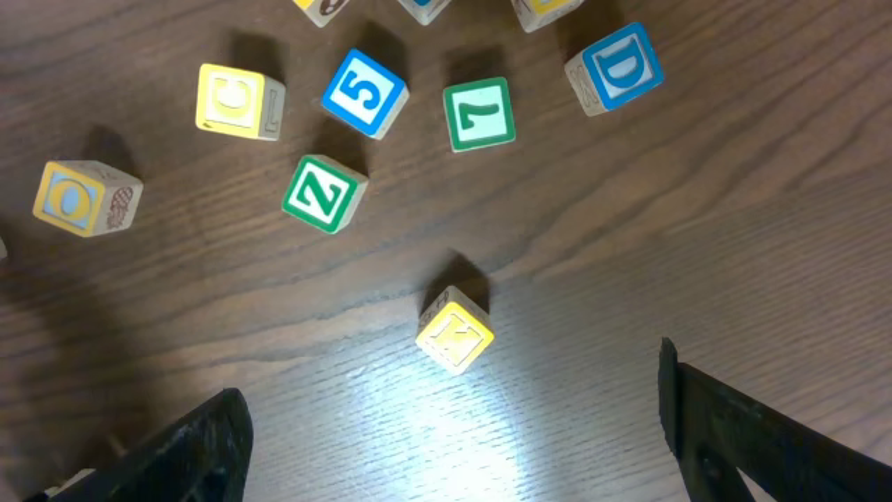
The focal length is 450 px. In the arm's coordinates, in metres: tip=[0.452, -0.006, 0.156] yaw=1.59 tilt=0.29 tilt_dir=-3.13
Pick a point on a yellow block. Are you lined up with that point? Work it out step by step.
Yellow block: pixel (453, 340)
Going straight down, the gripper lands at: (442, 269)
Error right in the picture ≈ 0.006 m
Error up in the picture ≈ -0.032 m
Picture right, in the arm's axes = (cos(yaw), sin(yaw)) = (cos(1.59), sin(1.59)) = (-0.019, 1.000)
Picture up, in the arm's axes = (-sin(yaw), cos(yaw)) = (-1.000, -0.019)
Move = error right × picture right + error up × picture up = 0.006 × (-0.019, 1.000) + (-0.032) × (-1.000, -0.019) = (0.032, 0.007) m
Target = tip + move = (0.452, -0.006) + (0.032, 0.007) = (0.484, 0.001) m
Length of the move = √(0.032² + 0.007²) = 0.033 m
Lined up (within 0.02 m)? 0.033 ≥ 0.02, so no
